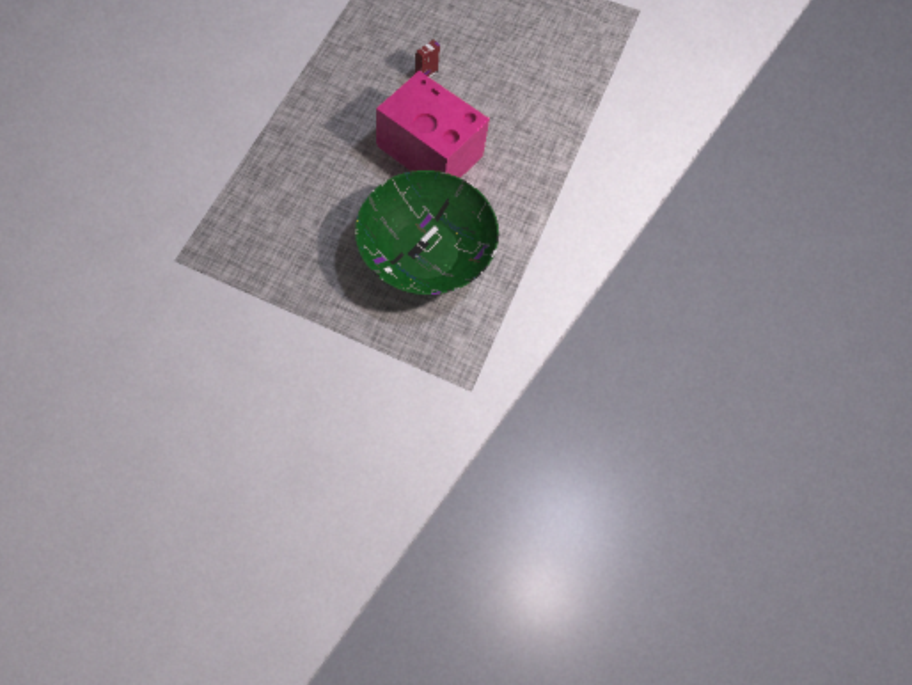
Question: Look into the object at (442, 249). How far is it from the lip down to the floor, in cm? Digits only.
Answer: 4.4

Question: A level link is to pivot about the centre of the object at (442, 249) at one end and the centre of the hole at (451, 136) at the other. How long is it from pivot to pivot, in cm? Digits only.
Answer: 11.5

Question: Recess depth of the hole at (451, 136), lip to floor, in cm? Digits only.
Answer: 0.9

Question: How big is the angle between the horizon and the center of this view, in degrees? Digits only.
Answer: 67

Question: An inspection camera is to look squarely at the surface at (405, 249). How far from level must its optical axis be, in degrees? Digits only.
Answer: 90

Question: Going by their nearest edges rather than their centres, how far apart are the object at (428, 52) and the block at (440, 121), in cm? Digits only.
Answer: 4.3

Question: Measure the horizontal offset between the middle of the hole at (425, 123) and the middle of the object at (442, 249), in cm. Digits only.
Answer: 13.0

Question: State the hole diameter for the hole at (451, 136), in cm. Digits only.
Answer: 2.0

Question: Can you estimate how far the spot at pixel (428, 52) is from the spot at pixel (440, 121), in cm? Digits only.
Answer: 13.0

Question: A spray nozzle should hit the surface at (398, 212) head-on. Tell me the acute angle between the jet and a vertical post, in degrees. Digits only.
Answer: 42

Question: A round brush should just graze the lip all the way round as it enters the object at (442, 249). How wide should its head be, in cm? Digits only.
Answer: 15.7

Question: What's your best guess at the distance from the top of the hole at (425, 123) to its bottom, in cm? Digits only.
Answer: 0.6

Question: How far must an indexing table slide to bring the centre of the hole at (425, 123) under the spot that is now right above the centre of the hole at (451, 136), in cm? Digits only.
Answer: 3.5

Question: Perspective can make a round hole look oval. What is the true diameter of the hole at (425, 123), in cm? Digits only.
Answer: 3.0

